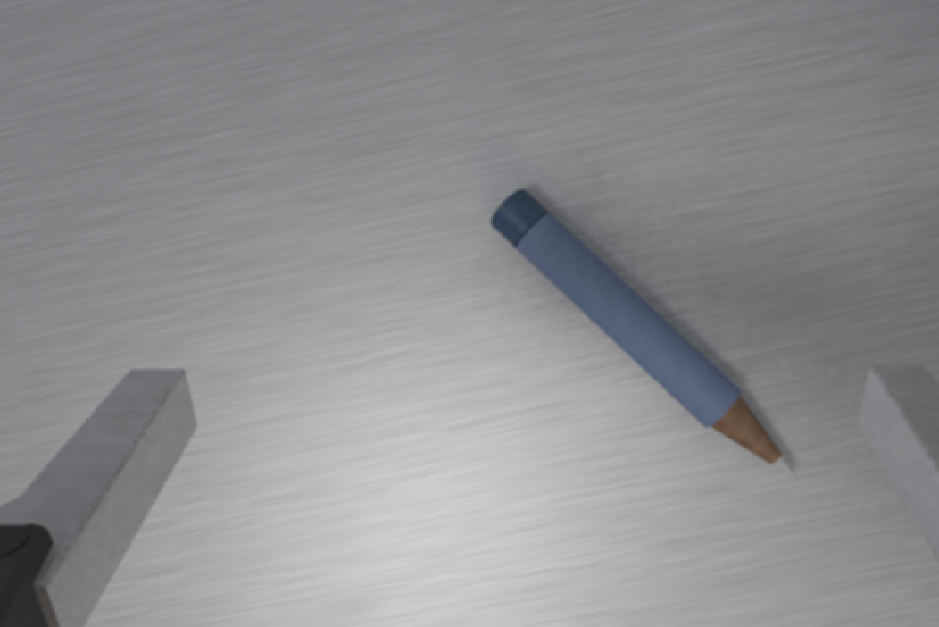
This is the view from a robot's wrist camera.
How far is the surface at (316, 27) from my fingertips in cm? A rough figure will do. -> Around 26 centimetres, I'd say.
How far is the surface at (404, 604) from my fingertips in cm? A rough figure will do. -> Around 22 centimetres, I'd say.
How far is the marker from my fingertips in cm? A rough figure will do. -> Around 18 centimetres, I'd say.
